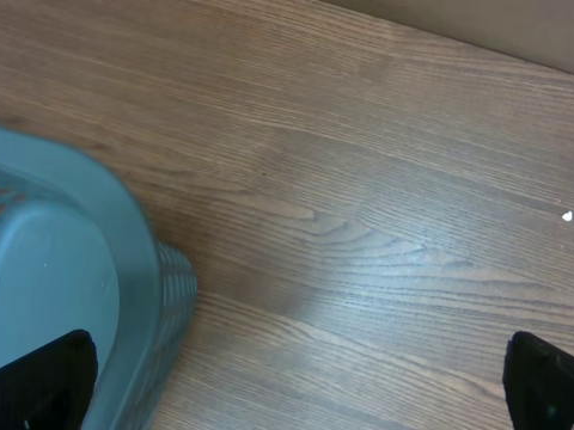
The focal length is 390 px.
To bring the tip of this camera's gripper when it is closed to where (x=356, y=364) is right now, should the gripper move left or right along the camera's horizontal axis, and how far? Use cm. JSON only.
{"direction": "right", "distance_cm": 7.6}

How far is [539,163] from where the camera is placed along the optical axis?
445mm

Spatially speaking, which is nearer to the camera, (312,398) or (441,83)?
(312,398)

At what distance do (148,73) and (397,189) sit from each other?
33.0 centimetres

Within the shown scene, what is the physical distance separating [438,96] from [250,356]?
37.3 cm

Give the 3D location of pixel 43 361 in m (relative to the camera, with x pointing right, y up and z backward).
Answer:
(-0.049, -0.029, -0.078)

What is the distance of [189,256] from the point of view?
0.445m

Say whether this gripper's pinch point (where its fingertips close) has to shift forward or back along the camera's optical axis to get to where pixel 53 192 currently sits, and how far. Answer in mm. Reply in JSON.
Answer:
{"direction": "forward", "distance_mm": 85}

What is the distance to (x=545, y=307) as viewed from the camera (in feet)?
1.390

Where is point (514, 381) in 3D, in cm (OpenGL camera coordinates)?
(5.0, -3.7, -8.4)

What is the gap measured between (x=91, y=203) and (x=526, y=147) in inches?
18.35

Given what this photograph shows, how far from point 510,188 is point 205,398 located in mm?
419

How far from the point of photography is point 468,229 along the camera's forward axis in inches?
17.23

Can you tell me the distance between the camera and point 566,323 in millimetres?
421

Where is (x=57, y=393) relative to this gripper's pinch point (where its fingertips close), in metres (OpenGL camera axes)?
(-0.049, -0.003, 0.014)

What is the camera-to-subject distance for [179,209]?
1.485 feet

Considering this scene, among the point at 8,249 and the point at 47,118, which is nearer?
the point at 8,249

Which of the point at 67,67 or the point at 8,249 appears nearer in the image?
the point at 8,249

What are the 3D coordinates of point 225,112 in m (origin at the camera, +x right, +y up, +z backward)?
(-0.074, 0.122, -0.466)

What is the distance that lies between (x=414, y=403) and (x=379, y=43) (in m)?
0.418

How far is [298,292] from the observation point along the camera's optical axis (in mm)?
436

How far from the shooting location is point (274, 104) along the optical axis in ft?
1.527

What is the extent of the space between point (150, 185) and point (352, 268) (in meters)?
0.253

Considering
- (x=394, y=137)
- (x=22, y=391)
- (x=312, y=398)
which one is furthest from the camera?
(x=394, y=137)

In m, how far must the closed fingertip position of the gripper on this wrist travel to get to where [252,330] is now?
0.352

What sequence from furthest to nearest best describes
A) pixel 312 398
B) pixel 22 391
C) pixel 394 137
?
pixel 394 137 → pixel 312 398 → pixel 22 391

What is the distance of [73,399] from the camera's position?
0.087 m
